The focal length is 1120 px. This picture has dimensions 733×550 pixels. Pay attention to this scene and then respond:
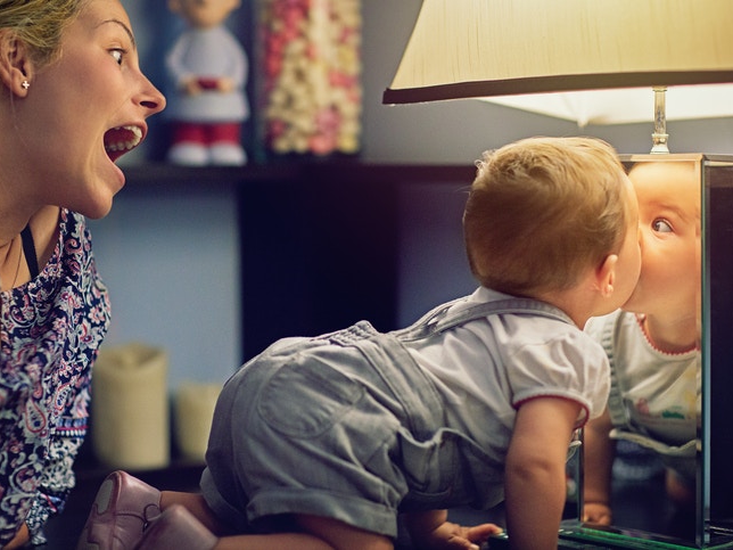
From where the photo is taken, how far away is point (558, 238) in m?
0.87

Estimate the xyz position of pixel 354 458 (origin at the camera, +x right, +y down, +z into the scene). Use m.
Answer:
(-0.01, 0.14, 0.83)

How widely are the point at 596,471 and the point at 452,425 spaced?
0.20m

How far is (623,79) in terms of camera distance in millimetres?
829

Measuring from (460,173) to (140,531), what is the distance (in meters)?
1.08

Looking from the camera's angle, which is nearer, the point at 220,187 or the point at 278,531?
the point at 278,531

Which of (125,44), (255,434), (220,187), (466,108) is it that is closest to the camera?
(255,434)

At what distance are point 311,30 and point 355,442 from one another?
156 cm

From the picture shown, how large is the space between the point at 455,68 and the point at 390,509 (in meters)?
0.37

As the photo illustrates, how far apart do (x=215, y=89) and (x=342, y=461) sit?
1.55 m

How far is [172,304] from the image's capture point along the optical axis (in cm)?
247

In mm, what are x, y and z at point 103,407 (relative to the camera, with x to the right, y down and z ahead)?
(-517, 259, 2188)

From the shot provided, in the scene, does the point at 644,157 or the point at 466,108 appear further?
the point at 466,108

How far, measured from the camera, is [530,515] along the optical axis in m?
0.81

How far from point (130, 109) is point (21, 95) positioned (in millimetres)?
99

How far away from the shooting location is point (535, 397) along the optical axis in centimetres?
84

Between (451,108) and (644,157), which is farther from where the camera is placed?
(451,108)

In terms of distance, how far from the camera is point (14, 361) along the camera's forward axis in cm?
96

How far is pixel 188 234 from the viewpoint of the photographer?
2.48m

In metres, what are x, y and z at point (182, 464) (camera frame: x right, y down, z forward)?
(-0.37, 0.38, 2.27)

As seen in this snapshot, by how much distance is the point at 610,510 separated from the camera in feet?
3.25

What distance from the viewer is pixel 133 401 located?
2.18 metres

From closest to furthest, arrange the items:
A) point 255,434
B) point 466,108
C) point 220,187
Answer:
point 255,434
point 466,108
point 220,187
